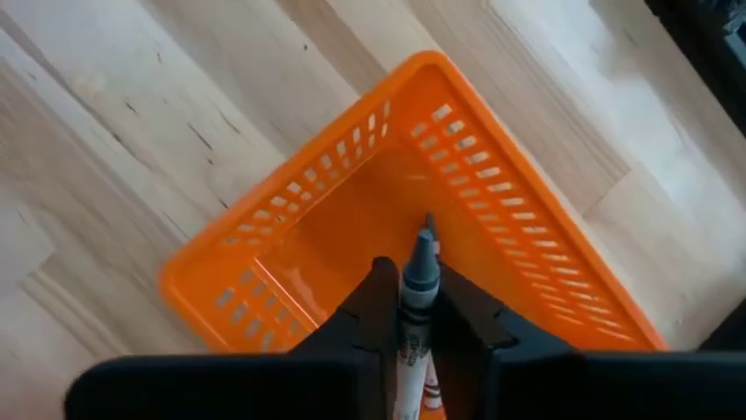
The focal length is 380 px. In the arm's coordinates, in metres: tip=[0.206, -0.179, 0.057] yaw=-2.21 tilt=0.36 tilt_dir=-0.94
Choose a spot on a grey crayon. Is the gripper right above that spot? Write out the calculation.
Grey crayon: at (416, 280)
Going straight down, the gripper lands at: (387, 247)
Gap right in the image ≈ -0.005 m (as if seen from straight overhead; perspective puts the point's pixel right of the landing spot)
Gap up in the image ≈ 0.002 m
Image right, in the arm's axes = (cos(yaw), sin(yaw)) = (cos(-2.21), sin(-2.21)) = (-0.597, -0.803)
Image up, in the arm's axes = (-sin(yaw), cos(yaw)) = (0.803, -0.597)
Move = gap right * image right + gap up * image up = -0.005 * (-0.597, -0.803) + 0.002 * (0.803, -0.597) = (0.005, 0.003) m
Goal = tip + move = (0.206, -0.179) + (0.005, 0.003) = (0.211, -0.176) m
Length of the move = sqrt(0.005^2 + 0.003^2) = 0.006 m
Lined up (within 0.02 m)? 0.006 < 0.02, so yes
